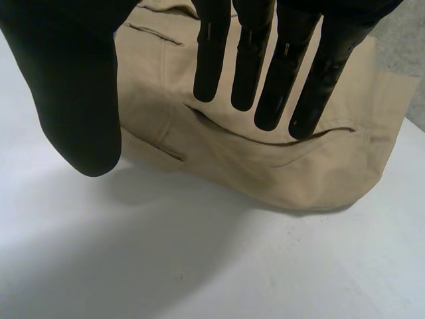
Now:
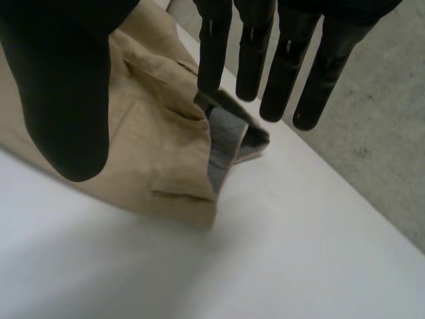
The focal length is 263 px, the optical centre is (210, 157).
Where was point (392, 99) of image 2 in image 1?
out of view
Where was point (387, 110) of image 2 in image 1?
out of view
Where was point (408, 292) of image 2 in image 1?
out of view
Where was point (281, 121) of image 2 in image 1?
hidden
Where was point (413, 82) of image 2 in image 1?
out of view
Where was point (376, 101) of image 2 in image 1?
out of view
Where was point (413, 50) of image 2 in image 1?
out of view
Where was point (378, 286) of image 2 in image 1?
out of view
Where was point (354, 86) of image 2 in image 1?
out of view
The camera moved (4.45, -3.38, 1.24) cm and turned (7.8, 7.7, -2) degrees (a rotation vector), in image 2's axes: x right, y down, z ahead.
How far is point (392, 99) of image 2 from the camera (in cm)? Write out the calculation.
Match in image 1: out of view, so can't triangulate
Depth by eye ~ 53.7 cm
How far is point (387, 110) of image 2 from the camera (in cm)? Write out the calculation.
Match in image 1: out of view, so can't triangulate
Depth by eye ~ 54.5 cm
